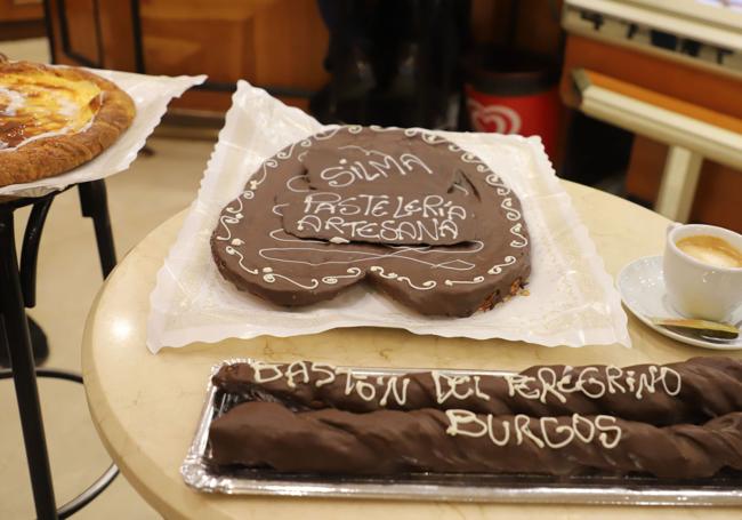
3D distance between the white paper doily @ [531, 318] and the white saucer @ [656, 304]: 121 mm
